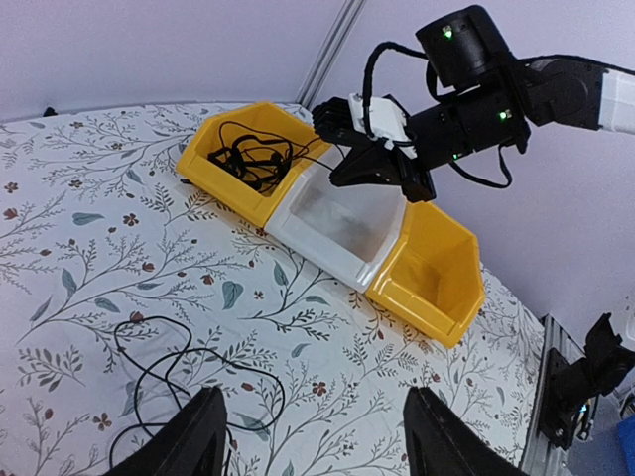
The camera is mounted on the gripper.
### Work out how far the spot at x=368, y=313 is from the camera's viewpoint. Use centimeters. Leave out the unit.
35.5

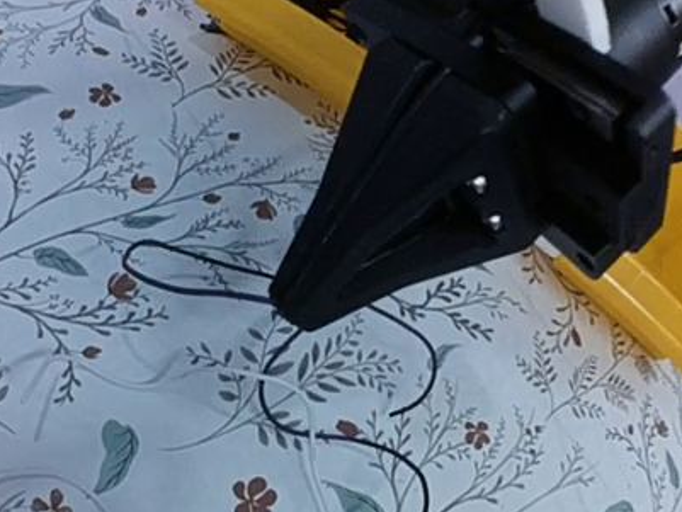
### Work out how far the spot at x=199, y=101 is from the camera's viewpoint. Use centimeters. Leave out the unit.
28.7

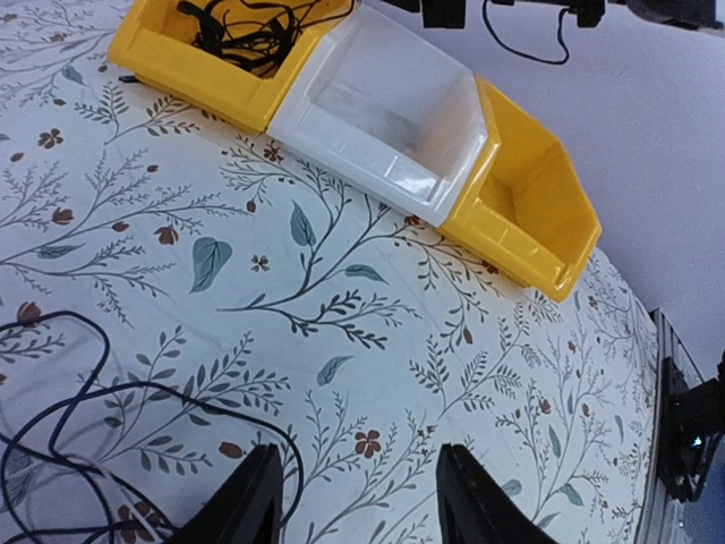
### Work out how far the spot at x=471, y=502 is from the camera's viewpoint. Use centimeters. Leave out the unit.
6.5

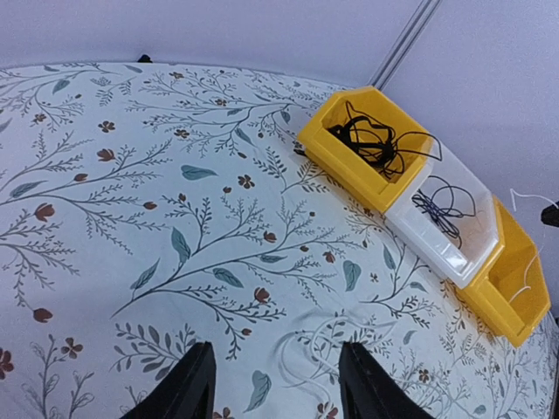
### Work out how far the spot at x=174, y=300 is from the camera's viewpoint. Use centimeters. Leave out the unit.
17.1

